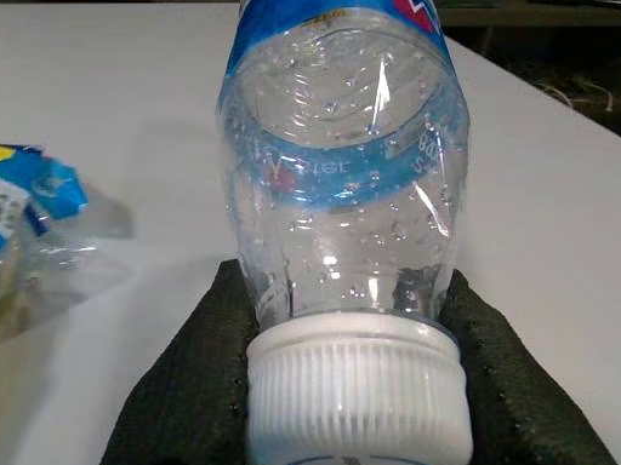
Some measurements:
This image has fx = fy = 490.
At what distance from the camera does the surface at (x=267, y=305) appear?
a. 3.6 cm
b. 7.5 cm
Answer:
b
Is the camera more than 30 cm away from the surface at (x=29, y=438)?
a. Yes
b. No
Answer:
b
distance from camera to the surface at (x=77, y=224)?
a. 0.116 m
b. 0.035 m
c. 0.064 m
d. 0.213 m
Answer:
d
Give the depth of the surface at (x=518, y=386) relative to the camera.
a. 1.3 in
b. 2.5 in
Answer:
b
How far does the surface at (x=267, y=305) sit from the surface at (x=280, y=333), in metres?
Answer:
0.010 m
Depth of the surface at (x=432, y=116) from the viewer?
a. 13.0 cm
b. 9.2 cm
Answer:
b
